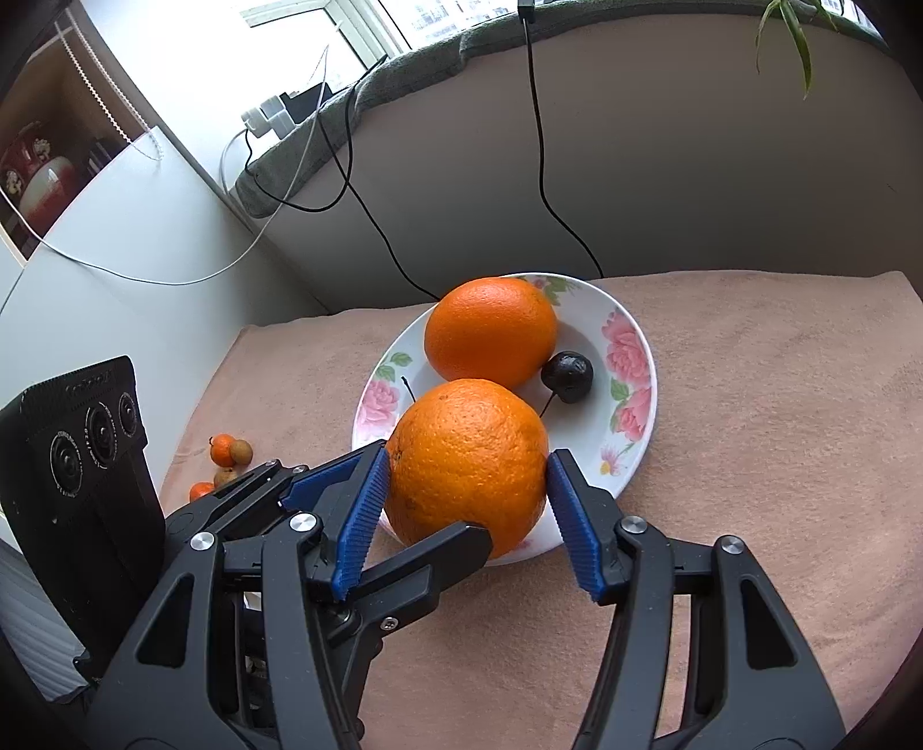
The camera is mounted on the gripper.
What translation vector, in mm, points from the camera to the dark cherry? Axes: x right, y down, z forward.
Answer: (54, 3, 177)
